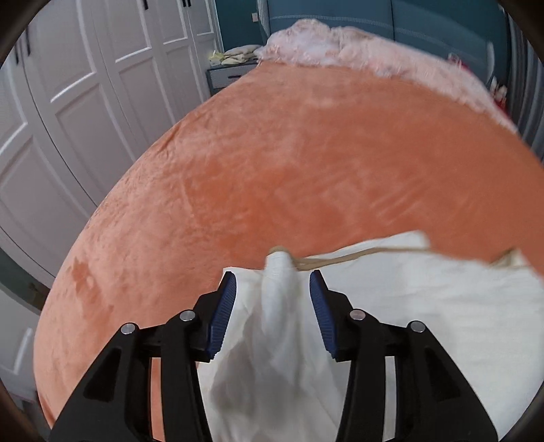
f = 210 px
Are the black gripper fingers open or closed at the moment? The gripper fingers are open, with a gap between them.
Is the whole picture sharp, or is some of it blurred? Some of it is blurred, especially the white item toward the right side.
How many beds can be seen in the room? One bed
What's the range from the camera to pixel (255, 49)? 116.5 cm
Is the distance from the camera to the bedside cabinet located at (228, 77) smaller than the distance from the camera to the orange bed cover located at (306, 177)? No
